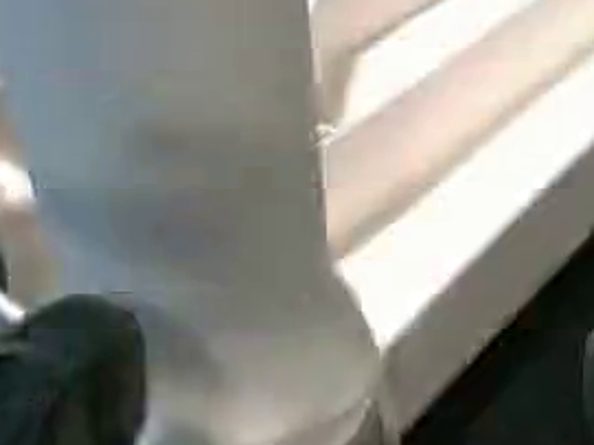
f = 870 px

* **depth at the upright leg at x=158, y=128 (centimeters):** 11.0
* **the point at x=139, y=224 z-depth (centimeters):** 11.8
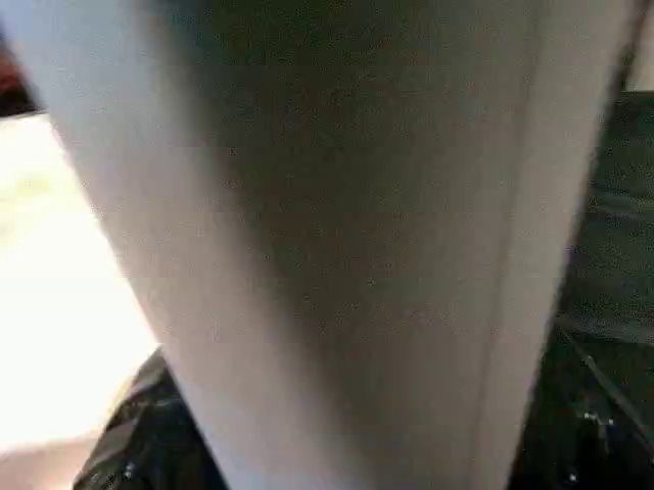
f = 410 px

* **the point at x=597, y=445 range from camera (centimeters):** 5.7
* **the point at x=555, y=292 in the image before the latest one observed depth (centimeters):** 23.0
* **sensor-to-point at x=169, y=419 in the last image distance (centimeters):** 6.0
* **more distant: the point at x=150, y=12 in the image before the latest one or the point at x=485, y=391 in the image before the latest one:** point at x=485, y=391 in the image before the latest one
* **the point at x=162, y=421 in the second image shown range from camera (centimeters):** 5.9
